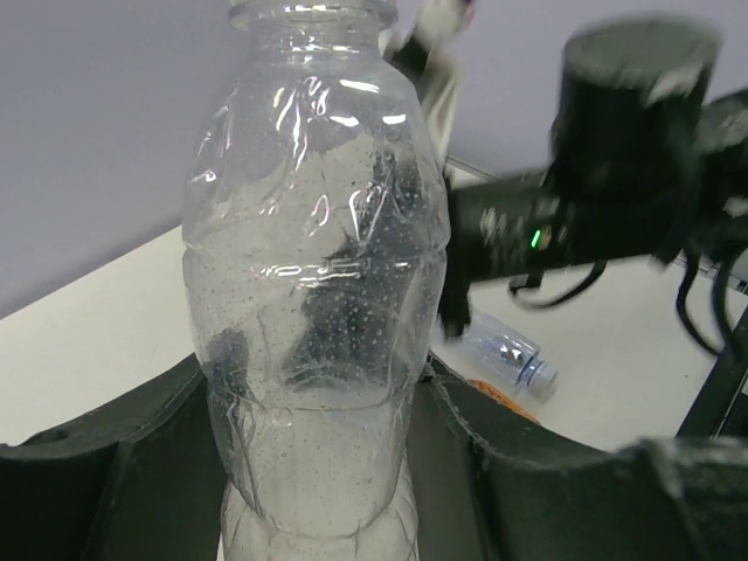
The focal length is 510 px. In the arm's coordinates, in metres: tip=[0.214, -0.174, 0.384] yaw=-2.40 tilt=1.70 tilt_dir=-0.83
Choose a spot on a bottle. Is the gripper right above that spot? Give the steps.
Bottle: pixel (316, 213)
Where the gripper would land: (322, 344)
Error right in the picture ≈ 0.001 m
Error up in the picture ≈ -0.030 m (as if seen from straight overhead; perspective puts the point's pixel above the landing spot)
Picture right, in the arm's axes = (cos(yaw), sin(yaw)) = (cos(-2.40), sin(-2.40)) = (-0.737, -0.675)
Picture up, in the arm's axes = (-sin(yaw), cos(yaw)) = (0.675, -0.737)
Move = error right * picture right + error up * picture up = 0.001 * (-0.737, -0.675) + (-0.030) * (0.675, -0.737) = (-0.021, 0.021) m
Goal = tip + move = (0.214, -0.174) + (-0.021, 0.021) = (0.193, -0.153) m
Distance to move = sqrt((-0.021)^2 + 0.021^2) = 0.030 m
Lined up (within 0.02 m)? 0.030 >= 0.02, so no
